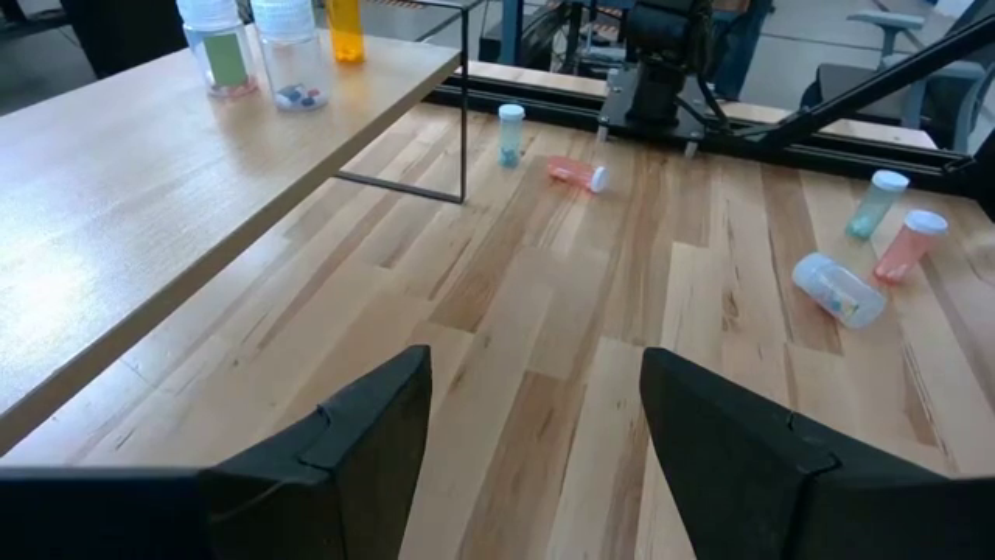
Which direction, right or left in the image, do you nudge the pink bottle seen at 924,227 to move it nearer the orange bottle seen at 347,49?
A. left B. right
A. left

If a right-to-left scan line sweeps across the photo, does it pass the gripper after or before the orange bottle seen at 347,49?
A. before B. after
A. before

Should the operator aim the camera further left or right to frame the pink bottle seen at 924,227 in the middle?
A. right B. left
A. right

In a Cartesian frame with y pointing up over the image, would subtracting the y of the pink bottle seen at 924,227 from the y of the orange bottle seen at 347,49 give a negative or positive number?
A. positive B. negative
A. positive

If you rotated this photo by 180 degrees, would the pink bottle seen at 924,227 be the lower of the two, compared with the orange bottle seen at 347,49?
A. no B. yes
A. no

